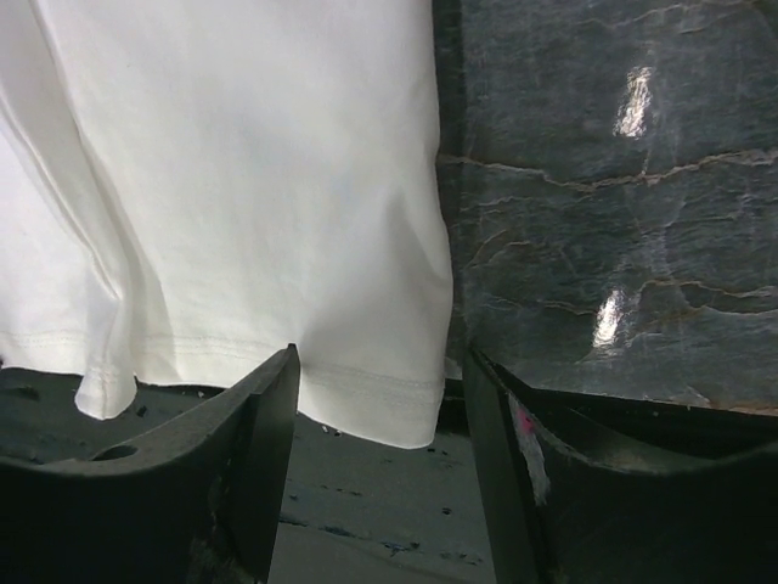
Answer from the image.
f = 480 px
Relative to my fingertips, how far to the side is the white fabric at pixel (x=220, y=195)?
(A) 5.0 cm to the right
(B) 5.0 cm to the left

B

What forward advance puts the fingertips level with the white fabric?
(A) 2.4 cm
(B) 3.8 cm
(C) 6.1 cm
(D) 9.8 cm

B

